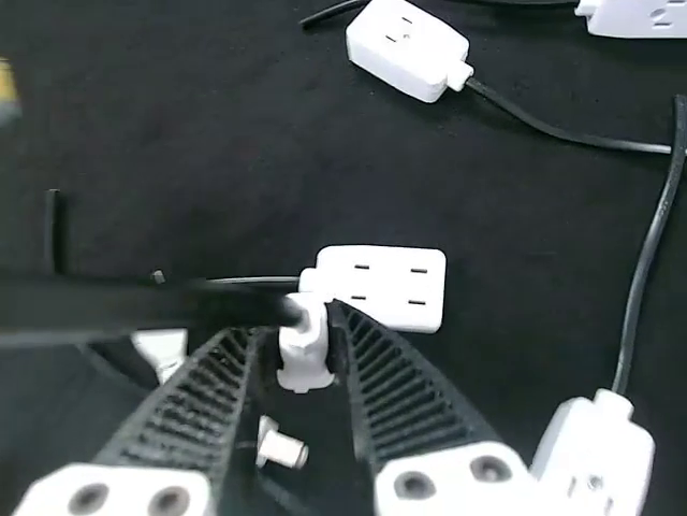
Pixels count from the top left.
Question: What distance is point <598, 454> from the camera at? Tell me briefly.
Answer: The camera is separated from point <598, 454> by 6.2 in.

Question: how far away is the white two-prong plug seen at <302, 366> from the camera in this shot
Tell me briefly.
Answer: The white two-prong plug seen at <302, 366> has a depth from the camera of 4.9 in.

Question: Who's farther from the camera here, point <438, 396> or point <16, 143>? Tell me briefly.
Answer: In this photo, of point <438, 396> and point <16, 143>, the more distant one is point <16, 143>.

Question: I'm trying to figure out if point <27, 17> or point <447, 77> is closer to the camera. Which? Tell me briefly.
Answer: Comparing point <27, 17> with point <447, 77>, the nearer to the camera is point <447, 77>.

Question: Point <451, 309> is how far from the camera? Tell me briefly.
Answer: Looking through the camera, point <451, 309> is about 7.8 in away.

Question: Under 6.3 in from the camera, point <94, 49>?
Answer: No.

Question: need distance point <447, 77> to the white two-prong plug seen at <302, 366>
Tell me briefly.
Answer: The 3D distance between point <447, 77> and the white two-prong plug seen at <302, 366> comes to 5.8 in.

